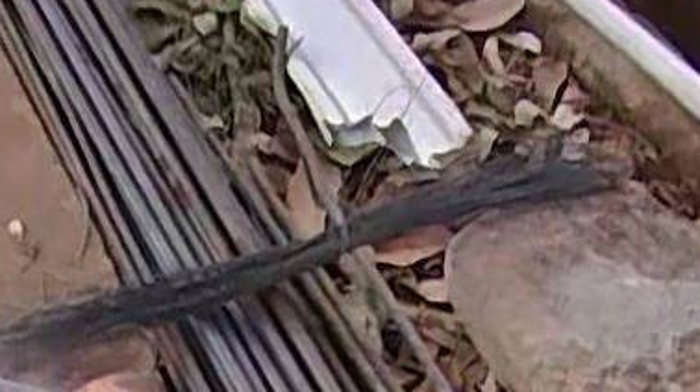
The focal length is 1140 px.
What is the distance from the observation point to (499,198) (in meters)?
0.748

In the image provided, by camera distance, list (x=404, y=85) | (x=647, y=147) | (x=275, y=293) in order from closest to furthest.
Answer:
(x=275, y=293) < (x=404, y=85) < (x=647, y=147)

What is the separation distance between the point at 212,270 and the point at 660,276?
0.278 meters

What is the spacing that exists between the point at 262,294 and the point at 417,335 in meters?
0.114

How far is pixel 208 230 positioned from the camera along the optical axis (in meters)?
0.729

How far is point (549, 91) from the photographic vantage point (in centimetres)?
85.2

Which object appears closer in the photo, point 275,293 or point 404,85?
point 275,293

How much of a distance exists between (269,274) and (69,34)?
0.912ft

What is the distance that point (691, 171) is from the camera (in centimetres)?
80.3

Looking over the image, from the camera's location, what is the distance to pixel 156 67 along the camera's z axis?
2.885 feet

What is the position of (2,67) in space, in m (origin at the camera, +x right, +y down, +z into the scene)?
(-0.256, -0.095, 0.854)

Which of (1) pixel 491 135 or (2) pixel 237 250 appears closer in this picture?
(2) pixel 237 250

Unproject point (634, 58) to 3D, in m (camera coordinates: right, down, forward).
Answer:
(0.200, -0.097, 0.804)

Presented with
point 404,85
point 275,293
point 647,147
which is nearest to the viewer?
point 275,293

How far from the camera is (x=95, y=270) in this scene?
73.8 centimetres

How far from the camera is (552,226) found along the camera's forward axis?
0.727 m

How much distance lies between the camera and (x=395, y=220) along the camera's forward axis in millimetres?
802

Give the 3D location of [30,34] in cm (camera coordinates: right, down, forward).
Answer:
(-23.8, -12.0, 86.2)

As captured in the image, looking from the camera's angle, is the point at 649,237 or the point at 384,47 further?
the point at 384,47

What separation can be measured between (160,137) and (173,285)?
0.378ft

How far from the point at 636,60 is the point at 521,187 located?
14.2cm

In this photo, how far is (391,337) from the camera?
2.460 feet

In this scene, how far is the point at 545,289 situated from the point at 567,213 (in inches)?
2.49
